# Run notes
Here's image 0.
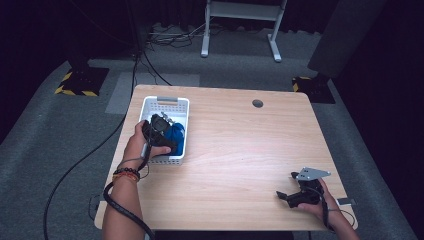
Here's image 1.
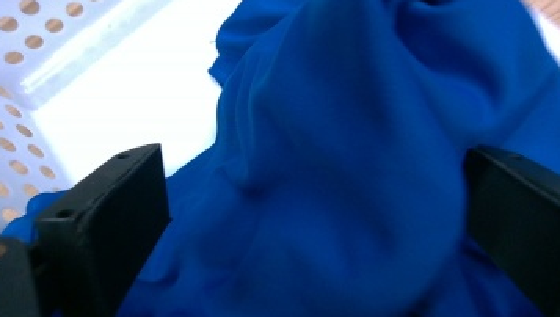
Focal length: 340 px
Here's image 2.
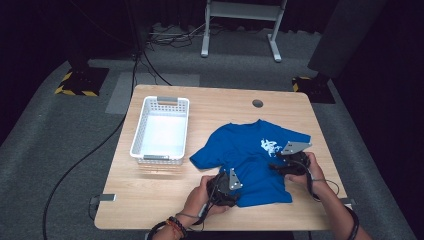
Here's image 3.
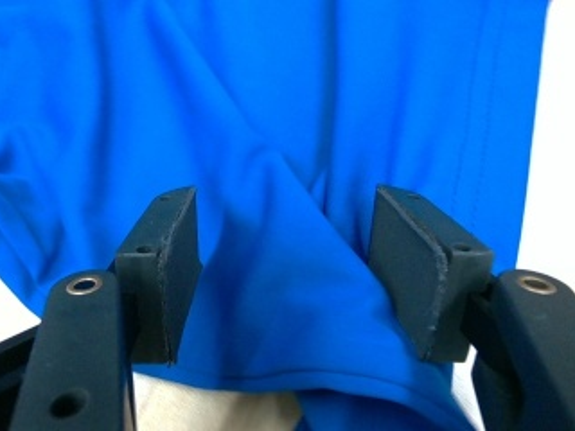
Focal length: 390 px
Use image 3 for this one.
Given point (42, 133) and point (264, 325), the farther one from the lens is point (42, 133).
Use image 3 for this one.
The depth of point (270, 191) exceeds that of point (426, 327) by 2 in.
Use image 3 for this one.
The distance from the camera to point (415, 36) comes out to 6 in.
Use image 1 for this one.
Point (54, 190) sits 6 in from the camera.
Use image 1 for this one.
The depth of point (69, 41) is 8 in.
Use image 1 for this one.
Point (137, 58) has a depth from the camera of 7 in.
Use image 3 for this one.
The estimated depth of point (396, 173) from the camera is 6 in.
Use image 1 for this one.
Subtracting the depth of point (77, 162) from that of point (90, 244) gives -5 in.
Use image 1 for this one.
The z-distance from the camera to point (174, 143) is 7 in.
